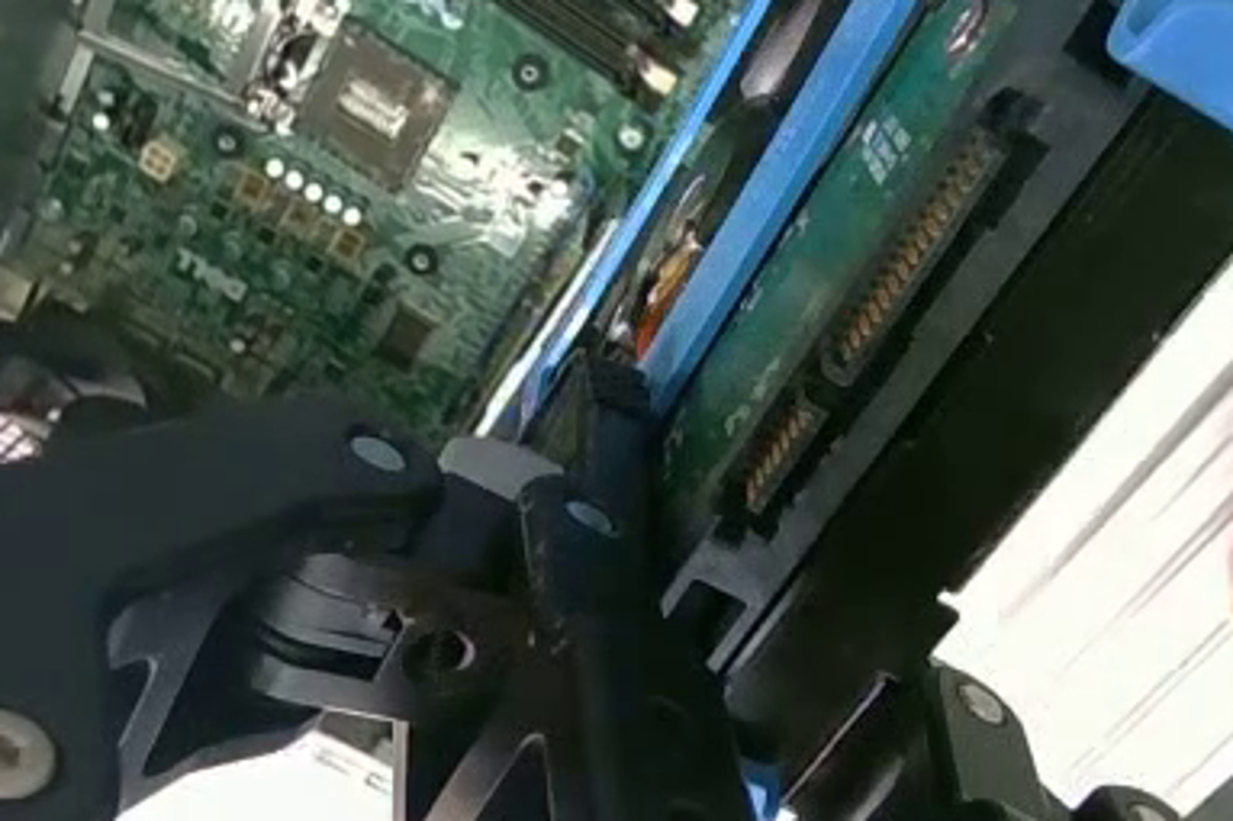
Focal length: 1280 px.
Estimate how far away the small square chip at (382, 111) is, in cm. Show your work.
Actual size ~ 4.1 cm
Opposite edges: (319, 71), (428, 140)
Size in the image = sqrt((428 - 319)**2 + (140 - 71)**2) = 129 px
Depth = focal length * actual size / size in the image = 1280 * 4.1 / 129 = 40.7 cm
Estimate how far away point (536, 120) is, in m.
0.42
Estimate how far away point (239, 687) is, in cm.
10.0
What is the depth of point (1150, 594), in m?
0.52
